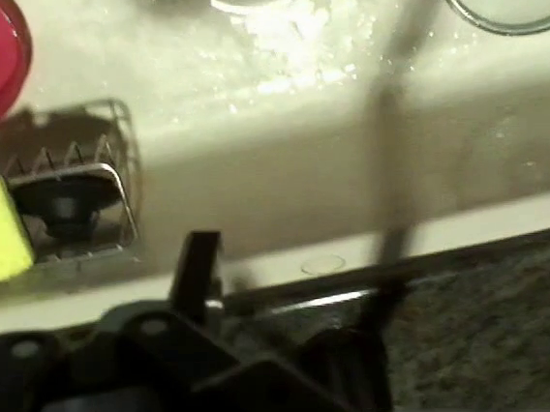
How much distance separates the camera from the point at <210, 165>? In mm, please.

604 millimetres

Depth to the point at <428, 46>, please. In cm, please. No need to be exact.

61 centimetres

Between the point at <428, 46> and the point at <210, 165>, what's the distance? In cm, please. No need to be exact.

21 centimetres

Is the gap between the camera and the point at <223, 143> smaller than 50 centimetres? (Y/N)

N

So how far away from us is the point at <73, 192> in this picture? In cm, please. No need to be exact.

49 centimetres

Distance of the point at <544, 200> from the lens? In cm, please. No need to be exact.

47 centimetres

